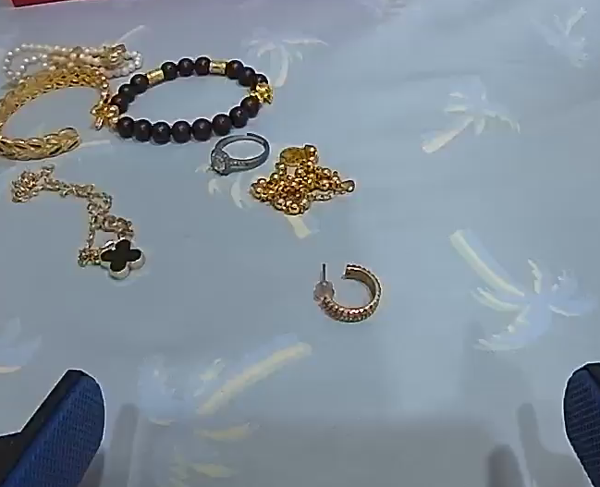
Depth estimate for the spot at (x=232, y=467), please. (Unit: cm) 13.1 centimetres.
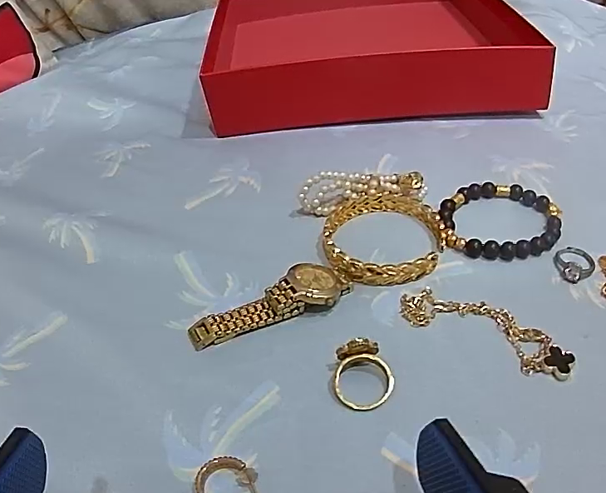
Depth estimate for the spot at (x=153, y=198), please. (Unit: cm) 28.2 centimetres.
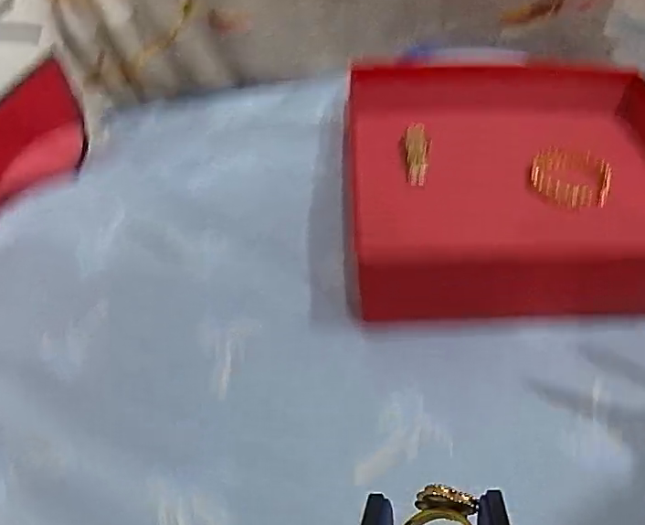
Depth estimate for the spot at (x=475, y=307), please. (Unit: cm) 26.3 centimetres.
